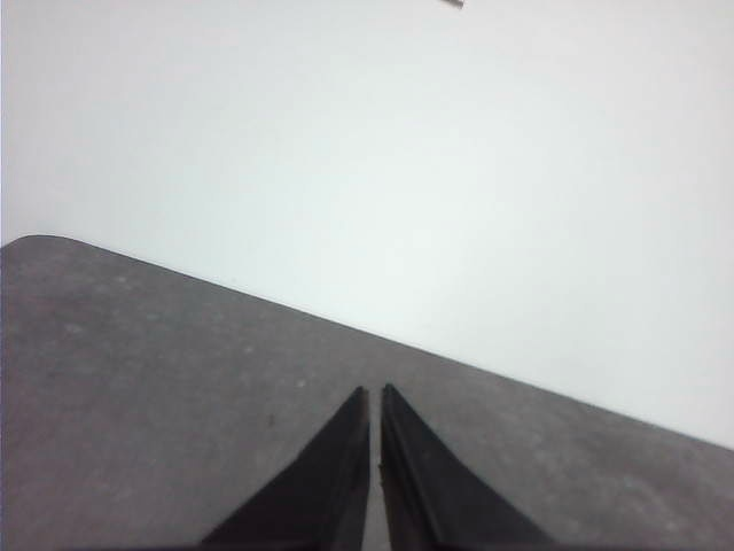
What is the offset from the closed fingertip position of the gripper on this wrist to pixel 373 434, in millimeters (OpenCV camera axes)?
(-3, 141, 439)

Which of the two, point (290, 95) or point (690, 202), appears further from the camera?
point (690, 202)

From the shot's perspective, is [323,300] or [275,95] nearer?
[275,95]

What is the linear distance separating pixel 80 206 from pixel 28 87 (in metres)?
0.150

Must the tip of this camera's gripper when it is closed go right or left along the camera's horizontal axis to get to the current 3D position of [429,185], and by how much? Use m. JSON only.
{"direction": "right", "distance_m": 0.074}

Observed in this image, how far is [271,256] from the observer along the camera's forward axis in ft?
2.424

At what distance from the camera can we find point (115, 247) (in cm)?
71.2

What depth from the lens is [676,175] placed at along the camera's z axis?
75.0 centimetres

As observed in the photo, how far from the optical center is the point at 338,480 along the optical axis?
0.082m

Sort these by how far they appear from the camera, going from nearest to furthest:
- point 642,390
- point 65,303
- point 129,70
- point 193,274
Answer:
point 65,303 → point 129,70 → point 193,274 → point 642,390

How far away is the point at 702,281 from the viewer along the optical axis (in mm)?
829

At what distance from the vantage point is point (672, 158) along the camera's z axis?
0.740 m

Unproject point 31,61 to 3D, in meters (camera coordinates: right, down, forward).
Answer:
(-0.406, -0.254, 0.615)

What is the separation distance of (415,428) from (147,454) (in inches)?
15.05

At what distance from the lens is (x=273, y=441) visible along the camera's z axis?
48.6 cm

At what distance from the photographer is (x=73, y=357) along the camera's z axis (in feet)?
1.593

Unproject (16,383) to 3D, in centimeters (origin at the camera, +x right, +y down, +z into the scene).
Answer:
(-29.3, 8.8, 42.6)

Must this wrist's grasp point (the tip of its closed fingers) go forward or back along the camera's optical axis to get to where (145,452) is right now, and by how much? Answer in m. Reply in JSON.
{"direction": "forward", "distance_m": 0.290}

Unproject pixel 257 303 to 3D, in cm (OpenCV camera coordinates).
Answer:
(-17.1, 4.0, 75.3)

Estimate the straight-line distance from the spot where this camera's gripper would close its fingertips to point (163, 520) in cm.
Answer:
31.5

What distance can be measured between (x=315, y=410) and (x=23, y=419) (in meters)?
0.264

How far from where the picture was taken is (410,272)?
77.1 cm

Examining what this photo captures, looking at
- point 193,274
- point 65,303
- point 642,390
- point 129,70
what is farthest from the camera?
point 642,390

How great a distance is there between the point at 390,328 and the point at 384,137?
29.1cm

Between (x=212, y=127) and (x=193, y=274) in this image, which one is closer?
(x=212, y=127)

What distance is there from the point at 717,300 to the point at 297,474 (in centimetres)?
95.0

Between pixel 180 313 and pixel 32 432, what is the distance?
26.0 centimetres
